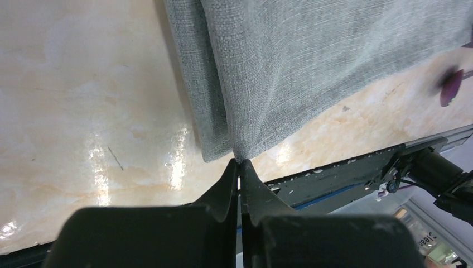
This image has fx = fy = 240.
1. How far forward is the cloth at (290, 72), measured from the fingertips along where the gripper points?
4.5cm.
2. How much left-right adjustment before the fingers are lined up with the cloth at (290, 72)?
3.1cm right.
